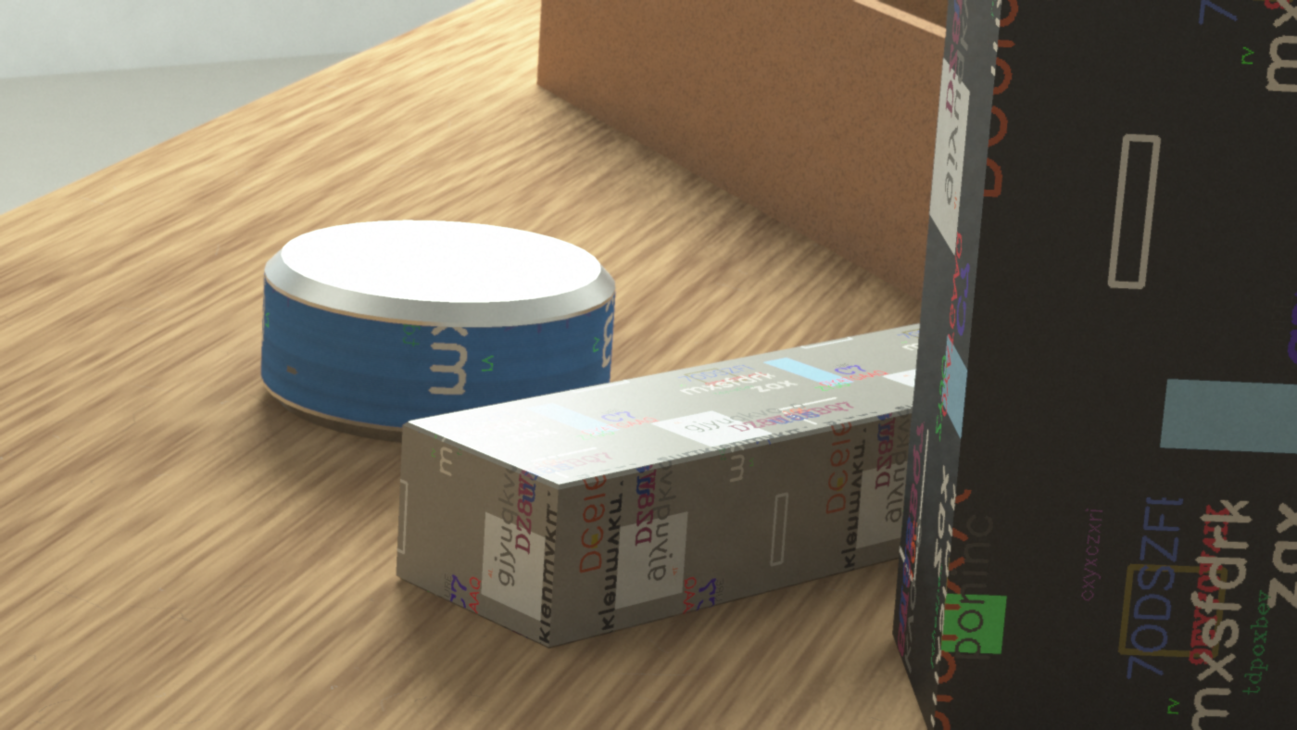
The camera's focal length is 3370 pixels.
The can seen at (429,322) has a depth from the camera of 0.776 m.
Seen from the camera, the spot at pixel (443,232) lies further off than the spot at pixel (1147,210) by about 0.240 m.
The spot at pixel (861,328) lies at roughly 0.914 m from the camera.
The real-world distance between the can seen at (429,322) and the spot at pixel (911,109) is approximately 0.219 m.
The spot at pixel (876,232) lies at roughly 0.968 m from the camera.
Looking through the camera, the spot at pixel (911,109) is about 0.945 m away.
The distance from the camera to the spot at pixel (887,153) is 0.959 m.
